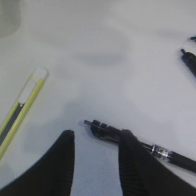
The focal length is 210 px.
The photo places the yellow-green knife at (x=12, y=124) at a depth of nine inches.
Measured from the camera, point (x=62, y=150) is four inches away.
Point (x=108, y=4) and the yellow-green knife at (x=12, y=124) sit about nine inches from each other.
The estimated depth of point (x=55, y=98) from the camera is ten inches.
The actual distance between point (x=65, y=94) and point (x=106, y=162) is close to three inches.
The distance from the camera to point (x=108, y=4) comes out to thirteen inches.
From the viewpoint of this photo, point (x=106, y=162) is nine inches away.
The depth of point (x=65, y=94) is ten inches.
